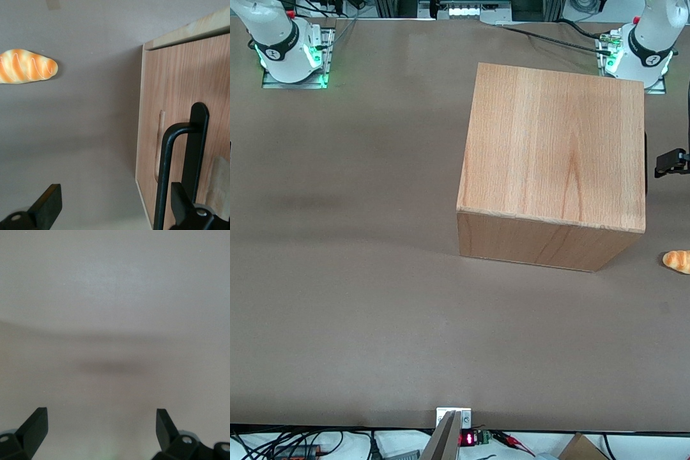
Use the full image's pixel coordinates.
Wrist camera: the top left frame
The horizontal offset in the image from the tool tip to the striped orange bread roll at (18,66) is 19.1 cm to the left.
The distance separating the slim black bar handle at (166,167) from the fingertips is 5.7 cm.
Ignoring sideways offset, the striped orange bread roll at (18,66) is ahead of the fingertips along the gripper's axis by 20.2 cm.
